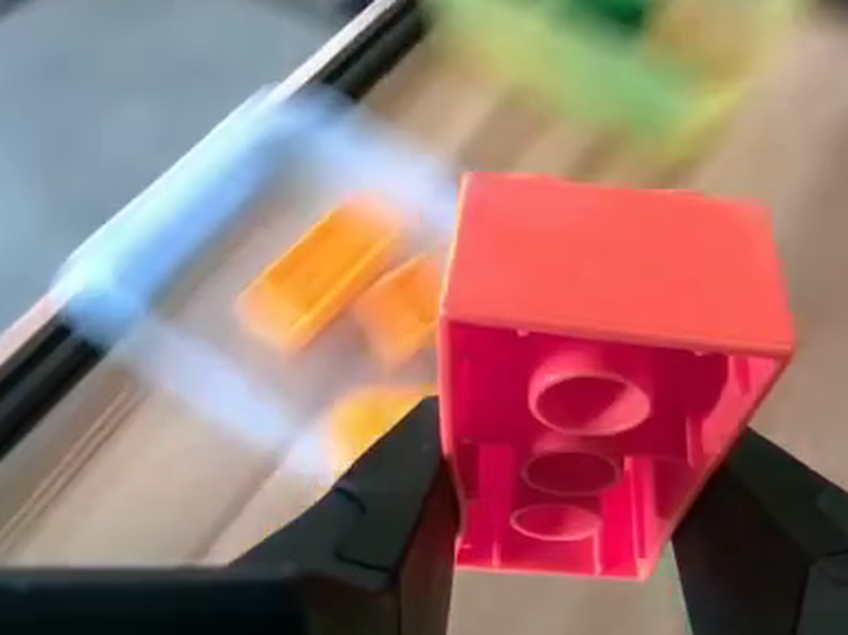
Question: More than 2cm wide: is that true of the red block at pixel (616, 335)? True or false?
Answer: true

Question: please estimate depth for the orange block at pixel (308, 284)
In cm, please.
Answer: The camera is 32.2cm from the orange block at pixel (308, 284).

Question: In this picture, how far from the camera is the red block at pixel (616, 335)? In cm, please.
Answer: It's about 6.3cm away.

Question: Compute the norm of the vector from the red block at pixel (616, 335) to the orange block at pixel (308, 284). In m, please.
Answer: My estimate is 0.277m.

